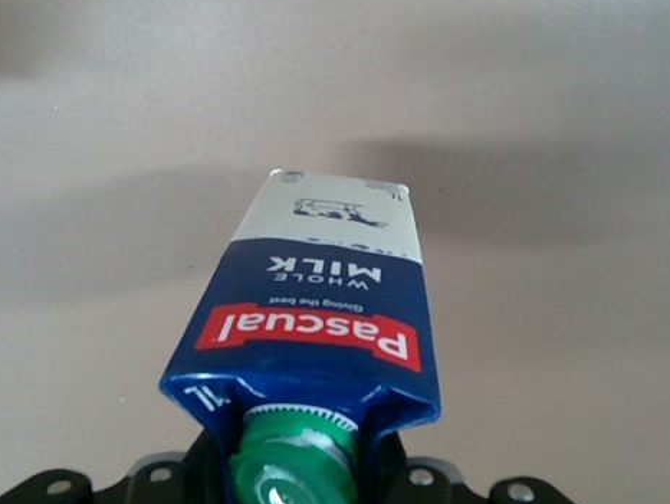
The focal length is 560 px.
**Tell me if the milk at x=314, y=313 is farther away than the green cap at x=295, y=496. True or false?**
true

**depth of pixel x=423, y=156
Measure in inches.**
17.0

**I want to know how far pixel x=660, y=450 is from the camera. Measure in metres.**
0.530

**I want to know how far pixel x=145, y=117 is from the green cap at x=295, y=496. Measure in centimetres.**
36.6

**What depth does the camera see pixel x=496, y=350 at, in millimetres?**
493

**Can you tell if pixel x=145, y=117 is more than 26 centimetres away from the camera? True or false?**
true

